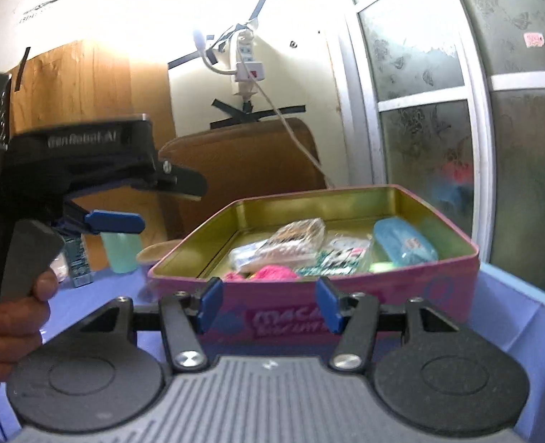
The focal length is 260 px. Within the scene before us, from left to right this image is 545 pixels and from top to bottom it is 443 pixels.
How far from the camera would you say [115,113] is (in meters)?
0.460

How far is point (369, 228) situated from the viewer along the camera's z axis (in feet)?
1.380

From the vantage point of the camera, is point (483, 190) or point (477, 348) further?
point (483, 190)

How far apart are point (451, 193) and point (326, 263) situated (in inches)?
13.77

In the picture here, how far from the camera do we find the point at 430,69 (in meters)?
0.380

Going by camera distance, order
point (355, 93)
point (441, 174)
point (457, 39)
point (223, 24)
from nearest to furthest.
point (457, 39), point (441, 174), point (223, 24), point (355, 93)

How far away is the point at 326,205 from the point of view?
0.470m

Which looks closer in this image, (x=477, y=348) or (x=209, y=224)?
(x=477, y=348)

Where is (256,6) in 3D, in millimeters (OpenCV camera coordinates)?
(-36, -533, 506)

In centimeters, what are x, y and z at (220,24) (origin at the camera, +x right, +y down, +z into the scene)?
(-12.0, -46.2, 49.3)

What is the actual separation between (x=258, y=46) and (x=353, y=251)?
1.748ft

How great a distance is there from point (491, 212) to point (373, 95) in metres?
0.389

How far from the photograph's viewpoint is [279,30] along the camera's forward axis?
542 millimetres

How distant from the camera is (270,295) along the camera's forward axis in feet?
0.613

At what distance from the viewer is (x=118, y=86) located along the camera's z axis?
44.8 cm

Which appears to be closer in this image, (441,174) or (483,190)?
(483,190)

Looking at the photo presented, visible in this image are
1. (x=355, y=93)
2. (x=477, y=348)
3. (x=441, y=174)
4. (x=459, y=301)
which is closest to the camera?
(x=477, y=348)

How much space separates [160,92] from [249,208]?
1.034ft

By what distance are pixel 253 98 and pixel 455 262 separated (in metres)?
0.524

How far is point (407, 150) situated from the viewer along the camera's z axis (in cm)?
51.4

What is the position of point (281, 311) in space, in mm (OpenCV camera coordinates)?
(7, 67, 190)

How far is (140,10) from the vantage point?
419 millimetres

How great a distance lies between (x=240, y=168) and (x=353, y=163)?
292mm
